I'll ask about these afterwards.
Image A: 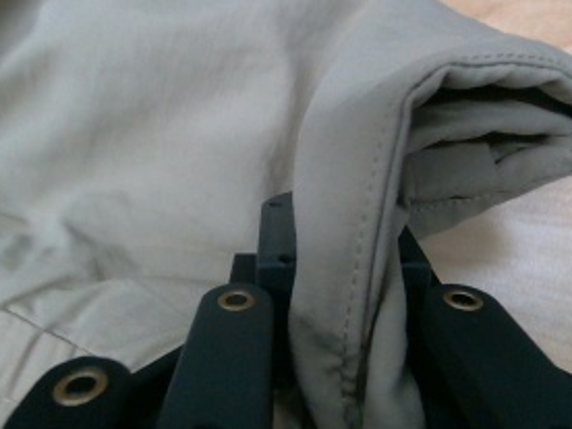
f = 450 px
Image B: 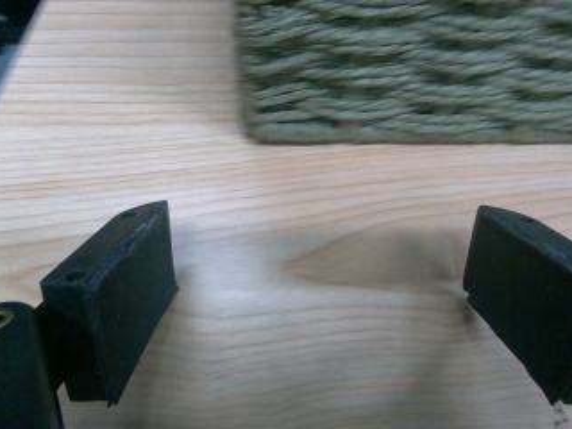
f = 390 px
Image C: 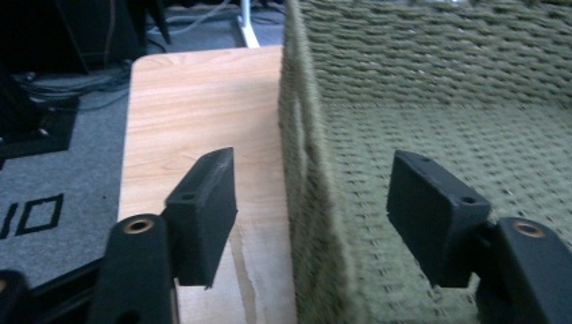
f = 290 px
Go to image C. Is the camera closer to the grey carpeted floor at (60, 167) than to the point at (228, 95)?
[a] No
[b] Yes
a
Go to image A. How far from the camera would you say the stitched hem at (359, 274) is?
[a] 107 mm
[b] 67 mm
b
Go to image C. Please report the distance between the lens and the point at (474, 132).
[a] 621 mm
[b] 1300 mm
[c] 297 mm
c
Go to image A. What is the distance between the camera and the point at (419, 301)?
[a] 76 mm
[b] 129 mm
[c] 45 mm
a
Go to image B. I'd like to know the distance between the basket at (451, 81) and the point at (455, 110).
11 mm
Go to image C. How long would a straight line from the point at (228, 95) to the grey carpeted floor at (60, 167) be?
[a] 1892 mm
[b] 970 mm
b
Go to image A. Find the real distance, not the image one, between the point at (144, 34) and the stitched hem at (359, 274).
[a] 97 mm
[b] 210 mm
a
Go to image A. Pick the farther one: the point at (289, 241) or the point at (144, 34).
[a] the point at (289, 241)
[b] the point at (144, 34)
b
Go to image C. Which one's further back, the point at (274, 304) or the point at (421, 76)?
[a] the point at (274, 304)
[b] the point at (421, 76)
b
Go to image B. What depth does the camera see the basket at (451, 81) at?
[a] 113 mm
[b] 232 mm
a
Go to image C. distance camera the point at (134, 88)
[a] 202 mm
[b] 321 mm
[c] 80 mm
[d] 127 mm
b
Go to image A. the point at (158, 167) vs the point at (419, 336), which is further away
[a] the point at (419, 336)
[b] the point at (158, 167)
b
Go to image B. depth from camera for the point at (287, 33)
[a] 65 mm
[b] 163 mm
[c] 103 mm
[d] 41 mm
c
